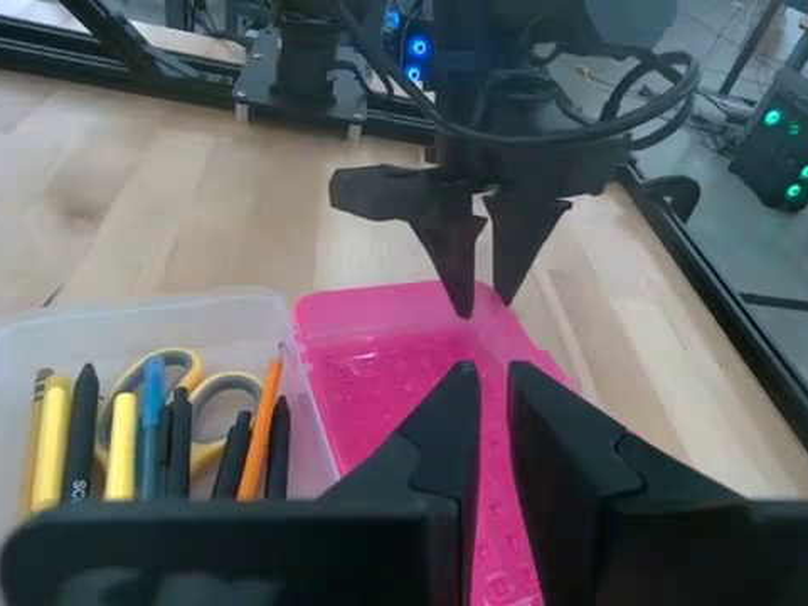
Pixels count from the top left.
### Along the approach axis only, how far from the fingertips to the black pen near (86, 388) in centimetres? Round it. Tell me briefly.
About 13 centimetres.

### From the gripper's perspective, how far above or below its aim is the orange pencil near (258, 443) in centimetres? Round it. Answer in a sentence.
The orange pencil near (258, 443) is 10 centimetres down.

### Quick check: fingertips to the orange pencil near (258, 443), along the approach axis, how far in centimetres? Round it. Tell me briefly.
Roughly 12 centimetres ahead of the tips.

